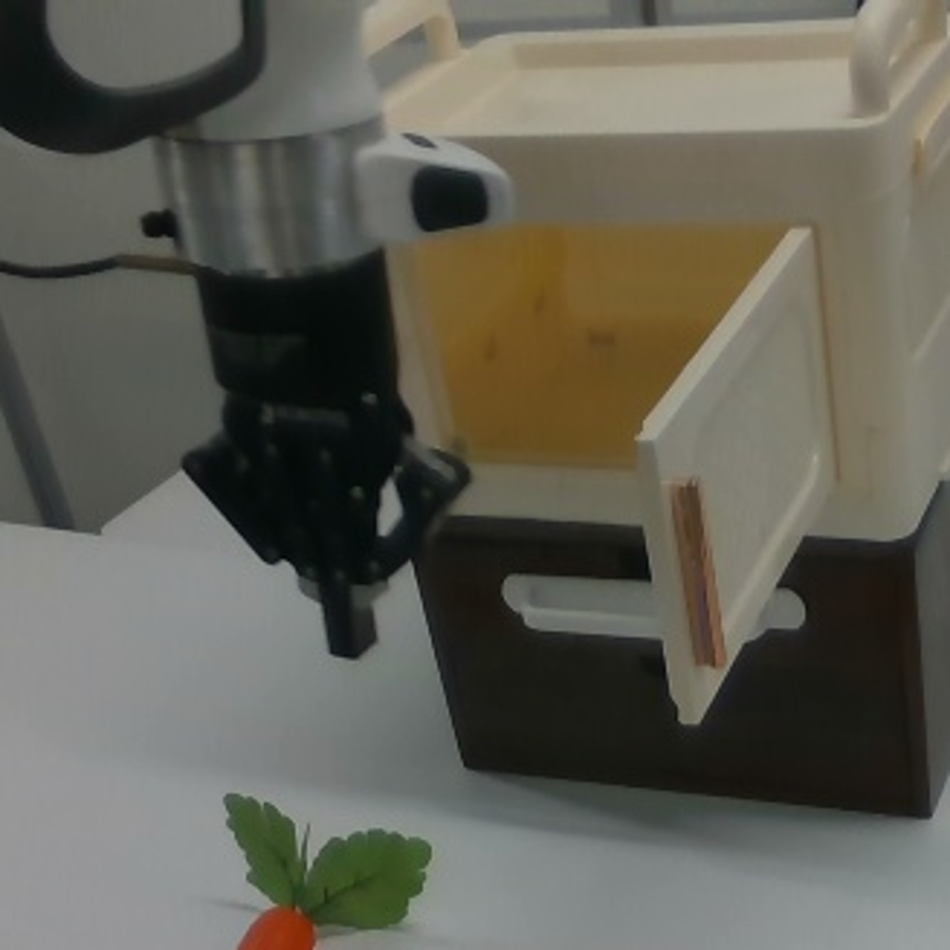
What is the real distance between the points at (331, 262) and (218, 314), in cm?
4.9
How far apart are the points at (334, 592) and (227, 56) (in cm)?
24.1
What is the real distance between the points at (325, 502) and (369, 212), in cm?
12.6
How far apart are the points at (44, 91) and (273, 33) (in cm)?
9.6
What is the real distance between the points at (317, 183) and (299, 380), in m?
0.078
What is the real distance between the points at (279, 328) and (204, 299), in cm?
3.7
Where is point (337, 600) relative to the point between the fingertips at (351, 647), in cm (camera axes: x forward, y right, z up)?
-2.5, -0.2, 2.0
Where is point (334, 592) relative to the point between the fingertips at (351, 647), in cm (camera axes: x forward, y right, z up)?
-2.6, -0.3, 2.3
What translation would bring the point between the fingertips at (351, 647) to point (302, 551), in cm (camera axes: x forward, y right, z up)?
-3.2, -1.5, 4.0
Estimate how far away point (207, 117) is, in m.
0.633
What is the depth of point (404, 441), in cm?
72.6
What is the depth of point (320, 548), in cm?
76.0
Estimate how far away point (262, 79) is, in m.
0.629
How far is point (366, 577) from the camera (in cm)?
75.9
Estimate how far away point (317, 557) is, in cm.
75.8
